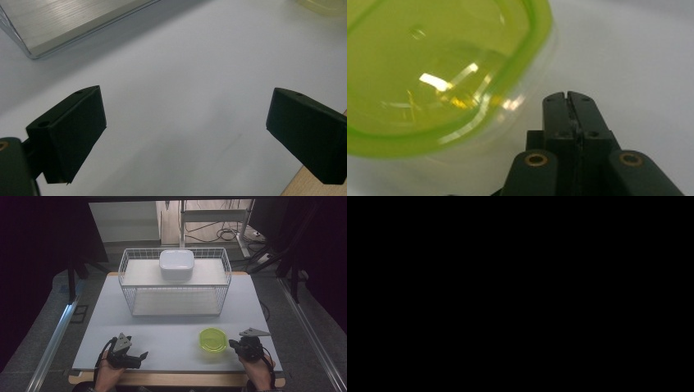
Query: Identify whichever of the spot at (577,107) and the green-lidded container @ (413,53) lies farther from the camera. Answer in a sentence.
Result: The green-lidded container @ (413,53) is deeper.
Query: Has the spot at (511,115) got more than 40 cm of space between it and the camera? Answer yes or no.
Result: No.
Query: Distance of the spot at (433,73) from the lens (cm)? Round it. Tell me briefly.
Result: About 16 cm.
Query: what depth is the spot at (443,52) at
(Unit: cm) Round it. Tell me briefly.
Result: Looks like 17 cm.
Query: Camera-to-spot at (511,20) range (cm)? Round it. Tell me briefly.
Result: Maybe 17 cm.
